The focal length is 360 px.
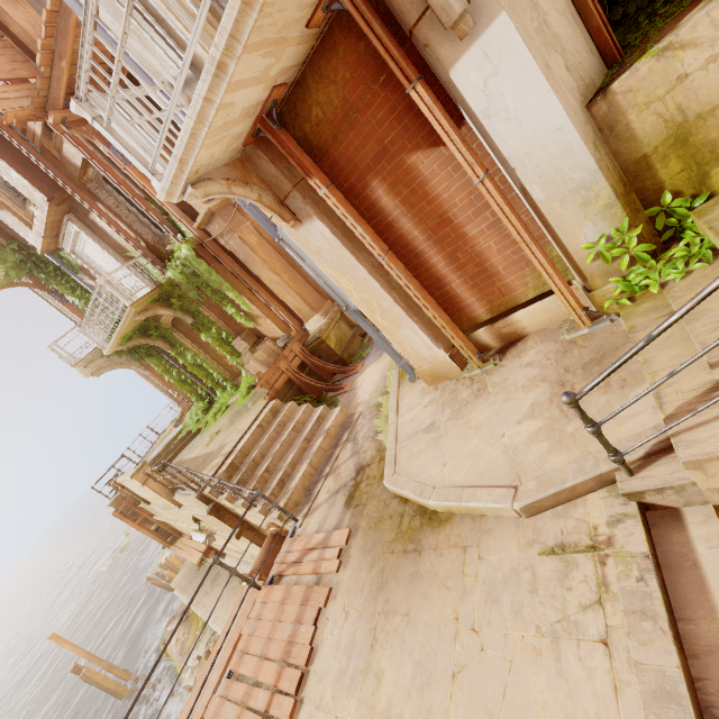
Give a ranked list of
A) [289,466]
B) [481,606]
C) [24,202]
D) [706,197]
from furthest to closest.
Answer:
1. [24,202]
2. [289,466]
3. [706,197]
4. [481,606]

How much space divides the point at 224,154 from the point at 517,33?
311 centimetres

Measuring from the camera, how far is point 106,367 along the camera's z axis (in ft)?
55.9

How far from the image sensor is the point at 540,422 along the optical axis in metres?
3.87

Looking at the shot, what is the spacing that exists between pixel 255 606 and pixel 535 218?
6.66 m

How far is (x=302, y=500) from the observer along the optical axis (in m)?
6.87

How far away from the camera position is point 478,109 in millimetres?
3410

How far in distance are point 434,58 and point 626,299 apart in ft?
10.2

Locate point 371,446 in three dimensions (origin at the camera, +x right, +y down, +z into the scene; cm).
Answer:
(21, 158, 650)

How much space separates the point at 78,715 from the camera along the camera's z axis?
24.6 meters

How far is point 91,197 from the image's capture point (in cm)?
1130

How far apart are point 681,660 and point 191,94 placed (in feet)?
22.6

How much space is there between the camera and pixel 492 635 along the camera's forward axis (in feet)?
9.62

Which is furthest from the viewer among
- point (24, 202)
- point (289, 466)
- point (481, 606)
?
point (24, 202)

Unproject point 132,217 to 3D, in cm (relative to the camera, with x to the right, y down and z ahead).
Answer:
(-730, -456, 1154)

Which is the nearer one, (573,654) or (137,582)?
(573,654)

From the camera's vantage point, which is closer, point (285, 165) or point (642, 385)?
point (642, 385)

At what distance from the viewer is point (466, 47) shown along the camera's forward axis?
3.15 metres

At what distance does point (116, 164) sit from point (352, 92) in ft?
31.5

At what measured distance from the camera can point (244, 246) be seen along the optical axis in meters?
10.2

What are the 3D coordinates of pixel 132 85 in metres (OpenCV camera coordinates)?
(-2.15, -2.59, 3.40)

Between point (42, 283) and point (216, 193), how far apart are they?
14927 millimetres

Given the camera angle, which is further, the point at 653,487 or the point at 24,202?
the point at 24,202
